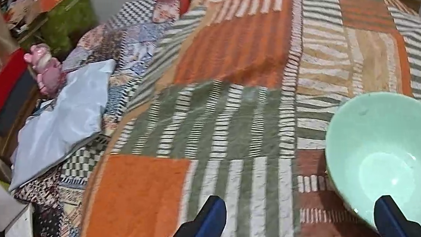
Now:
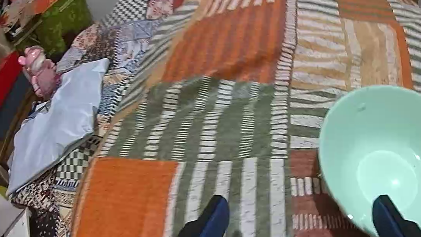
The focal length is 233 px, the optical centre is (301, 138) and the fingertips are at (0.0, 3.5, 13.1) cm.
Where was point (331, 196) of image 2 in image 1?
[336, 192]
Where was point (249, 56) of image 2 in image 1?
[257, 62]
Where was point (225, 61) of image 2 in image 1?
[234, 66]
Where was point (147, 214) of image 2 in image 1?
[161, 209]
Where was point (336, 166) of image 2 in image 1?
[340, 166]
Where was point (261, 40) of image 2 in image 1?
[268, 47]
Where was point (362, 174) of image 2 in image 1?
[363, 174]
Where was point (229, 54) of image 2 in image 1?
[237, 59]
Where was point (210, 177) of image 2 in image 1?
[223, 174]
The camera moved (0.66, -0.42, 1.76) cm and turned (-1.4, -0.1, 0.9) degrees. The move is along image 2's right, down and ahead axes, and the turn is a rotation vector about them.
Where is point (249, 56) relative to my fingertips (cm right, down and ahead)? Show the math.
In image 1: (257, 62)
Lens distortion: small
With the camera's turn undone = (257, 62) rotated by (1.4, 0.1, -0.9) degrees = (256, 56)
Disparity in x = 256 - 249 = 7 px, too small to triangulate
Depth by eye ≈ 28.3 cm
Right of the camera ≈ -6.7 cm
Down from the camera ≈ -10.5 cm
Offset = (right, down, depth) - fingertips = (-6.7, -10.5, 28.3) - (0.0, 3.5, 13.1) = (-6.7, -14.0, 15.2) cm
If I closed now, would that point be between the fingertips? no
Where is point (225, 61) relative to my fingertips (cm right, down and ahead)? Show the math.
In image 1: (234, 66)
Lens distortion: too large to triangulate
Depth by eye ≈ 27.6 cm
Right of the camera ≈ -9.7 cm
Down from the camera ≈ -9.8 cm
Offset = (right, down, depth) - fingertips = (-9.7, -9.8, 27.6) - (0.0, 3.5, 13.1) = (-9.7, -13.3, 14.5) cm
If I closed now, would that point be between the fingertips? no
